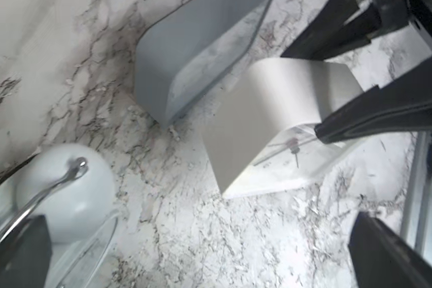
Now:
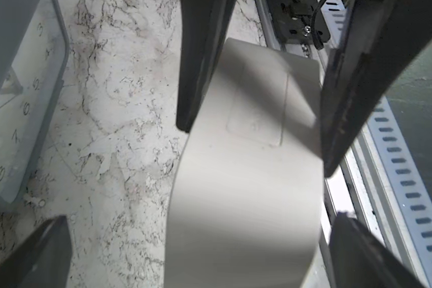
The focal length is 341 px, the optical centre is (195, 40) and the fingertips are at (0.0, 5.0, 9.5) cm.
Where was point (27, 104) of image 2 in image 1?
[206, 66]
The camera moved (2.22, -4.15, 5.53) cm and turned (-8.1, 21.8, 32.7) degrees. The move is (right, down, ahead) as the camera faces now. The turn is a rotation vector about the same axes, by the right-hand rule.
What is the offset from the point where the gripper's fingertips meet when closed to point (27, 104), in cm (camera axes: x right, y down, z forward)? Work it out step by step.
In image 1: (206, 66)
Lens distortion: small
Without the rotation = (206, 66) rotated by (8.1, -21.8, -32.7) degrees = (78, 47)
Disparity in y = 47 - 104 = -57 px
Pixels from centre = 47 - 40 = 7 px
Depth = (focal length * move down - pixels from centre * move ahead) / disparity = (341 * (-4.15) - 7 * 5.53) / (-57) = (-1415.15 - 38.71) / (-57) = -1453.86 / (-57) = 25.5 cm
Right of the camera: about -12.6 cm
Down from the camera: about 4.5 cm
From the fingertips = (right, down, depth) - fingertips = (-12.6, 4.5, 25.5) - (0.0, 5.0, 9.5) = (-12.6, -0.5, 16.0) cm
Would closing now pinch that exact spot? no
